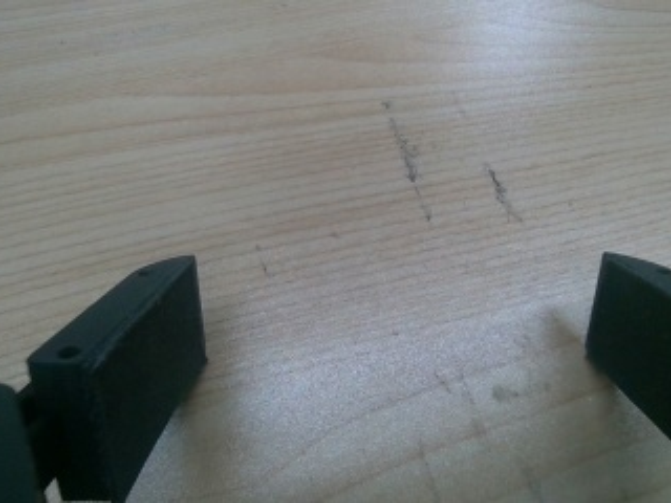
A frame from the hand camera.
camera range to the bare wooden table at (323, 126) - 13.1 centimeters
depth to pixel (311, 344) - 10.2 centimeters
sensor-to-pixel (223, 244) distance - 11.5 centimeters
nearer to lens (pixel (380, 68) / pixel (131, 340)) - pixel (131, 340)
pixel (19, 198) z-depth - 12.3 centimeters
